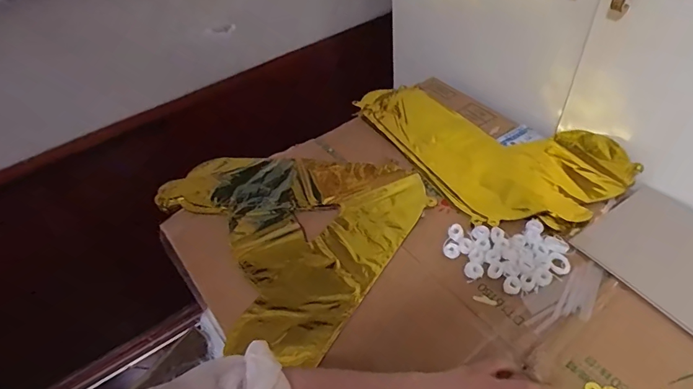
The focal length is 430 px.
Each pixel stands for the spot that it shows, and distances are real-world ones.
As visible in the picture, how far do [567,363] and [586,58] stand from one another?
416 millimetres

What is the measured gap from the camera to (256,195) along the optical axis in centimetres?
67.3

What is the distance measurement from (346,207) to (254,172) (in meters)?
0.175

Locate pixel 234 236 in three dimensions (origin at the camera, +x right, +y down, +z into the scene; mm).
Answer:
(-164, 61, 629)

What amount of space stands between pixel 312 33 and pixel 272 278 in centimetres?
79.3

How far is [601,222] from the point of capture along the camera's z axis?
23.41 inches

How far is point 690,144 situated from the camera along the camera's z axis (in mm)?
558

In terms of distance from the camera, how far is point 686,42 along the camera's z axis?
533mm

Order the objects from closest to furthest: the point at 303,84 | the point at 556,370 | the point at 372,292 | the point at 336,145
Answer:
the point at 556,370 → the point at 372,292 → the point at 336,145 → the point at 303,84

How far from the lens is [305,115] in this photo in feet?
3.771

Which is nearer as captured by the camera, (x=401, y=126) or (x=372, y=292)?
(x=372, y=292)

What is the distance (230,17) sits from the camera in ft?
3.211

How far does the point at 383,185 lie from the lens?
655mm

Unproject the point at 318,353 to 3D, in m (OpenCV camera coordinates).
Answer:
(-0.032, 0.182, 0.493)

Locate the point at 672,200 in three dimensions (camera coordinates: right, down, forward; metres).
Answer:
(0.443, 0.008, 0.583)

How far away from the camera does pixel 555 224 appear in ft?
1.868

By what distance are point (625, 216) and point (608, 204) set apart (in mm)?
26

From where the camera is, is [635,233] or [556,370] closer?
[556,370]

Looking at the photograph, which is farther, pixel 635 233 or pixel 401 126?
pixel 401 126

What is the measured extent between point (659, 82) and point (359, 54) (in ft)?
2.348

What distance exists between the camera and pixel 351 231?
60.4 centimetres

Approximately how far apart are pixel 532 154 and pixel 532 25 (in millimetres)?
286

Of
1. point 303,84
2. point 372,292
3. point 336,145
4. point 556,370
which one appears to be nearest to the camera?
point 556,370
